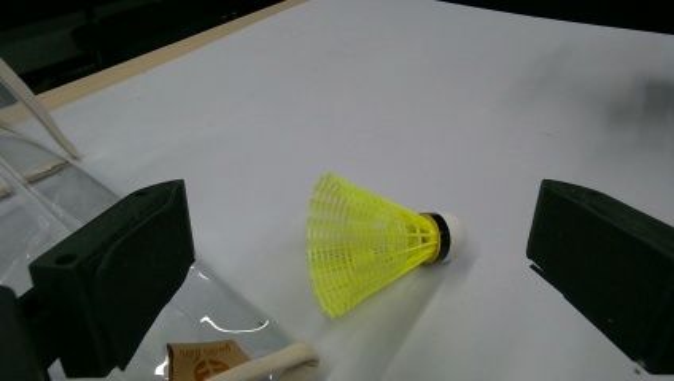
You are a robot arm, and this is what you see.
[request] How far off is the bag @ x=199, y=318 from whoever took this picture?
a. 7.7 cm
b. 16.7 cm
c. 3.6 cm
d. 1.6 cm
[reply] b
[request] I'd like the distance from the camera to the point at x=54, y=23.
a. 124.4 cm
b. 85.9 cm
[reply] a
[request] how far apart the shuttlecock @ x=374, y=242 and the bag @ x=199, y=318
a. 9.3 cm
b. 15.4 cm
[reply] a
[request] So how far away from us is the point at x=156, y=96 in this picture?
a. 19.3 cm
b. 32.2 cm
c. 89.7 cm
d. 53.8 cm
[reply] b
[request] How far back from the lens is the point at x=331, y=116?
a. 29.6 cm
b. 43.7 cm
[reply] a
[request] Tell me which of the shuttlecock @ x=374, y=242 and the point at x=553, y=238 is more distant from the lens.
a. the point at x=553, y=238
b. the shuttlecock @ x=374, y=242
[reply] b
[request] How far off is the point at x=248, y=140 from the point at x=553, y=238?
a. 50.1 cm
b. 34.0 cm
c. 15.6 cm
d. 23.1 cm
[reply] d
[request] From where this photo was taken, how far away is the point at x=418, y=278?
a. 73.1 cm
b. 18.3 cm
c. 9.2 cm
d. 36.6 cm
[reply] b
